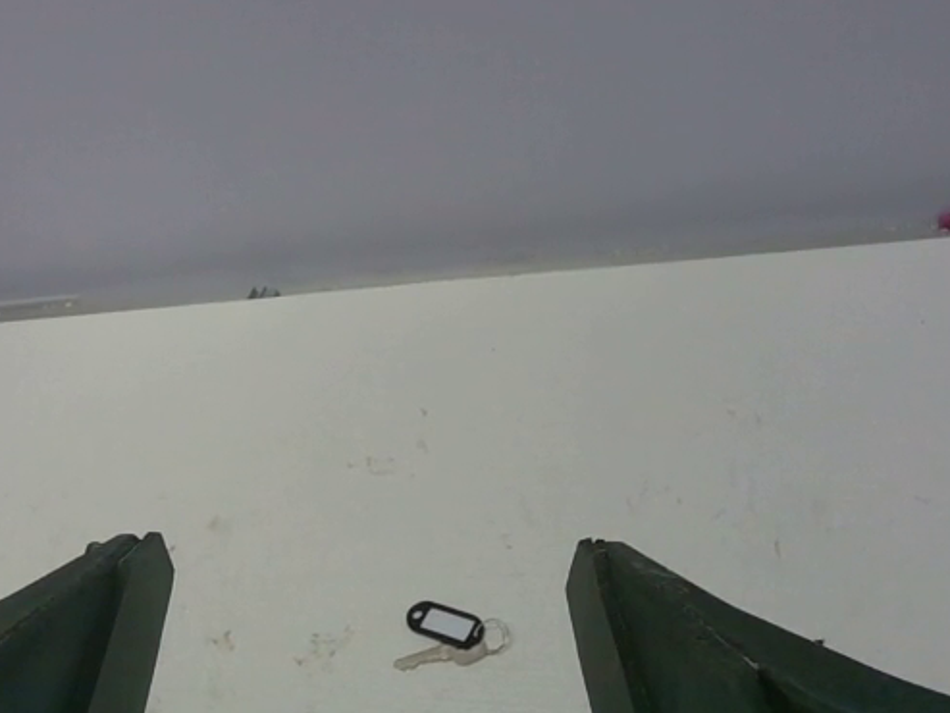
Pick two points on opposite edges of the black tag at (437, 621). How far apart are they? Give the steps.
True span: about 4.8 cm
Endpoints: (408, 611), (482, 638)
Span in the image = sqrt((482 - 408)^2 + (638 - 611)^2) = 79 px
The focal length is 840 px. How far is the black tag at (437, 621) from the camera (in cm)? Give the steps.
Depth = focal length * true span / span in the image = 840 * 4.8 / 79 = 51.0 cm
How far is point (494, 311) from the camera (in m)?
0.674
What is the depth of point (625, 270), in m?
0.667
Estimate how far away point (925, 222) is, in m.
0.641
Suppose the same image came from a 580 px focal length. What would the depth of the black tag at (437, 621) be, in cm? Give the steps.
Depth = focal length * true span / span in the image = 580 * 4.8 / 79 = 35.2 cm
